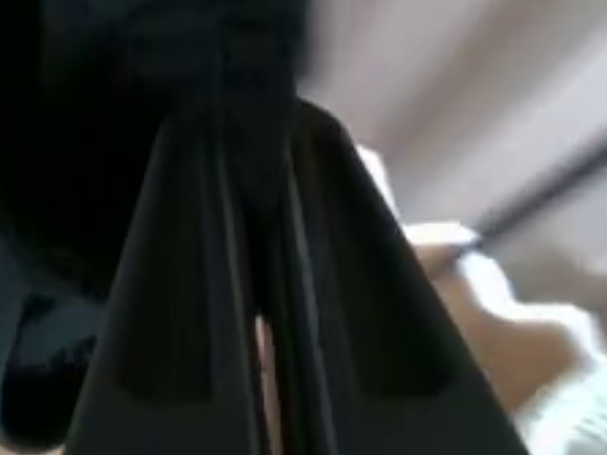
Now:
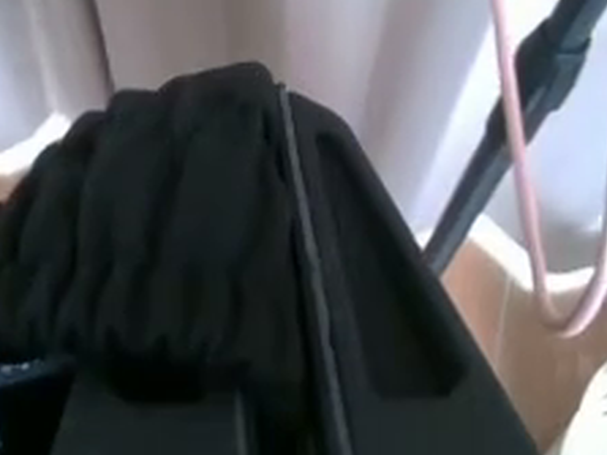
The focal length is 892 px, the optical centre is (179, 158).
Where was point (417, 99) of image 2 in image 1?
[488, 92]
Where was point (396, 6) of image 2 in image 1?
[507, 2]
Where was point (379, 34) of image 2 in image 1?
[477, 23]
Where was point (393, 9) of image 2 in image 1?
[503, 4]
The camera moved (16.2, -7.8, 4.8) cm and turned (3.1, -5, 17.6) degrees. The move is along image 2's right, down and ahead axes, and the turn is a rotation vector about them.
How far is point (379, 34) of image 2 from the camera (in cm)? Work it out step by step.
Match in image 1: (477, 23)
Lens distortion: small
Without the rotation = (477, 23) rotated by (-3.1, 5, -17.6) degrees = (512, -30)
Shift in x = 512 - 379 = 133 px
Pixels from centre = 512 - 179 = 333 px
Depth = (focal length * move right - pixels from centre * move ahead) / shift = (892 * 16.2 - 333 * 4.8) / 133 = (14450.4 - 1598.4) / 133 = 12852 / 133 = 96.6 cm
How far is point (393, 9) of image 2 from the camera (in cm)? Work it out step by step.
Match in image 1: (503, 4)
Lens distortion: small
Without the rotation = (503, 4) rotated by (-3.1, 5, -17.6) degrees = (532, -56)
Shift in x = 532 - 393 = 139 px
Pixels from centre = 532 - 179 = 353 px
Depth = (focal length * move right - pixels from centre * move ahead) / shift = (892 * 16.2 - 353 * 4.8) / 139 = (14450.4 - 1694.4) / 139 = 12756 / 139 = 91.8 cm
